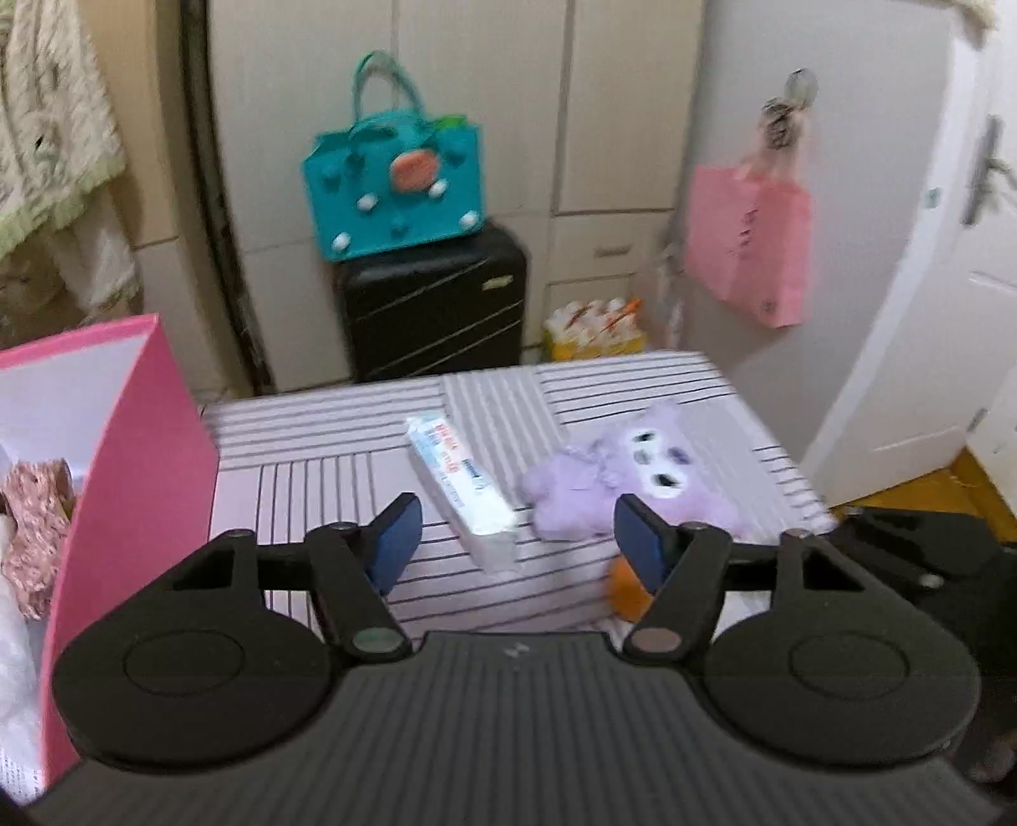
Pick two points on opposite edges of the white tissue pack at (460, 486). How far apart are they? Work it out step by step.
True size ≈ 9.6 cm
Edge pixels: (414, 416), (514, 567)
Size in pixels = sqrt((514 - 414)^2 + (567 - 416)^2) = 181 px
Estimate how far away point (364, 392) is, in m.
0.327
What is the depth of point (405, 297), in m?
0.797
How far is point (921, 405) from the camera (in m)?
0.823
